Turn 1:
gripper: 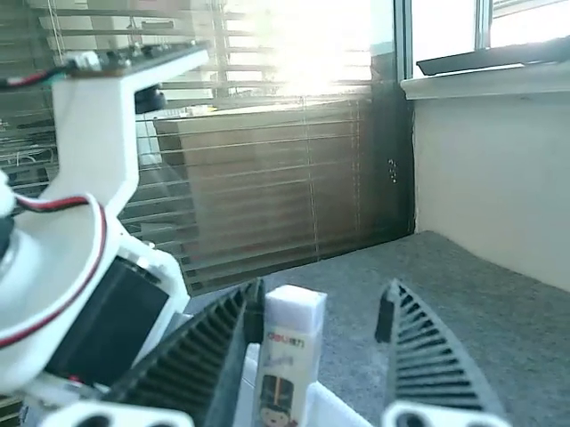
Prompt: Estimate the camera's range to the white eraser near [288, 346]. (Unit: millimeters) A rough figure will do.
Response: 115 millimetres

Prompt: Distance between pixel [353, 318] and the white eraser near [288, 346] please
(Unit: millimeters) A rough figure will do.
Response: 387 millimetres

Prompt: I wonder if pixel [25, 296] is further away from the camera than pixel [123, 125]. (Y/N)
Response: N

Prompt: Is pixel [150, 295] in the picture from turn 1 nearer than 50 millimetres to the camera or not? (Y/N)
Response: N

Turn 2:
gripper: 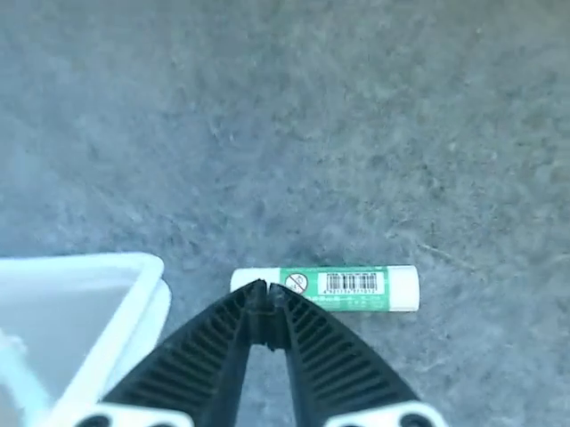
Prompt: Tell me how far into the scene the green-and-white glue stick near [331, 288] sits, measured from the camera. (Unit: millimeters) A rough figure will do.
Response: 174 millimetres

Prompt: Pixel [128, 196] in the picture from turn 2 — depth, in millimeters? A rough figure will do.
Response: 215 millimetres

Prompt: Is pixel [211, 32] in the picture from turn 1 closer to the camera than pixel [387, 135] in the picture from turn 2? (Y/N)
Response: N

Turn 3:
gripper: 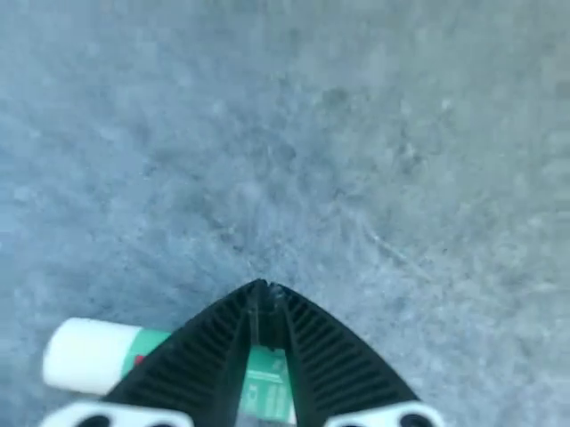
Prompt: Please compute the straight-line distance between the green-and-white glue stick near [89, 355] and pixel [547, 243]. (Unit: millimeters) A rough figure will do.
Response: 149 millimetres

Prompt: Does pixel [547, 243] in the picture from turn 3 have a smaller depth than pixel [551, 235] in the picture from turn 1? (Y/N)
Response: Y

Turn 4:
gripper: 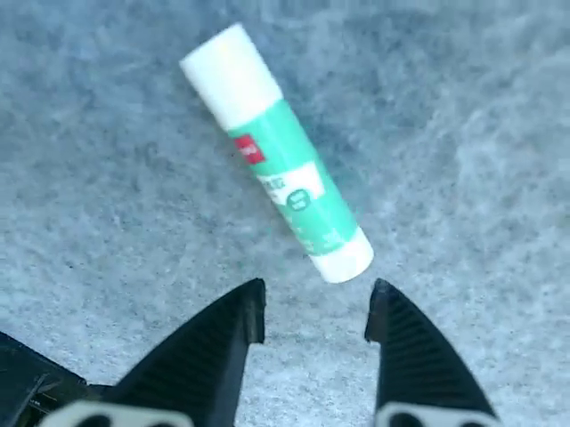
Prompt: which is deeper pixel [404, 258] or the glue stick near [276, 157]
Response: pixel [404, 258]

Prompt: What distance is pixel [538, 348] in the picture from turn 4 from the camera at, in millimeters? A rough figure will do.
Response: 180 millimetres

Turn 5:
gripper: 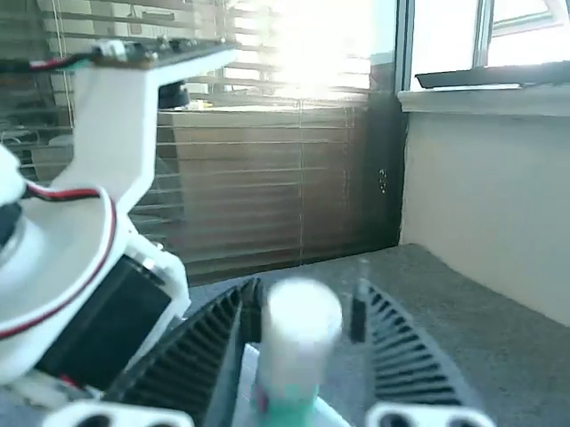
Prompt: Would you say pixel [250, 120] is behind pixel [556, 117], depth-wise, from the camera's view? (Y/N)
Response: Y

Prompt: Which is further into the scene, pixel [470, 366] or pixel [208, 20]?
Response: pixel [208, 20]

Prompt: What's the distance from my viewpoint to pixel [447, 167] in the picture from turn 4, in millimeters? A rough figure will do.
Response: 130 millimetres

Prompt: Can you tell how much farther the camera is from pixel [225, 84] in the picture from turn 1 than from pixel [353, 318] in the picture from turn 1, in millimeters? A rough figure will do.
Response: 114 millimetres

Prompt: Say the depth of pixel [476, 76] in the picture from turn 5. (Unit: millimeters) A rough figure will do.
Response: 493 millimetres

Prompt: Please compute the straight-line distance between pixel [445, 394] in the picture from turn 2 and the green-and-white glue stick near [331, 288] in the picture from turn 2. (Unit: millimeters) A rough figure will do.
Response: 67 millimetres

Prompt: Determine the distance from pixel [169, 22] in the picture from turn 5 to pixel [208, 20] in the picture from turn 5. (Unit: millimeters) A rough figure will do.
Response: 54 millimetres

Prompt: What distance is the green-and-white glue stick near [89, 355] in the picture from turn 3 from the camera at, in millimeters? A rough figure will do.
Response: 118 millimetres

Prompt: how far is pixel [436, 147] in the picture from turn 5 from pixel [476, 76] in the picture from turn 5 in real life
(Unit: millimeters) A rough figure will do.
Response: 151 millimetres

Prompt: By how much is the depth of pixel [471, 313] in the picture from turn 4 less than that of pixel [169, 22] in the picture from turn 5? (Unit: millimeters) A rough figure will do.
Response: 380 millimetres

